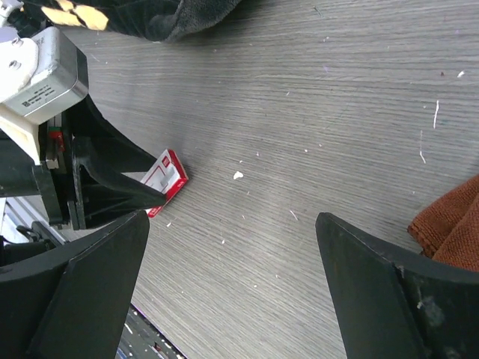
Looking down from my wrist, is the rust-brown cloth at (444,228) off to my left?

no

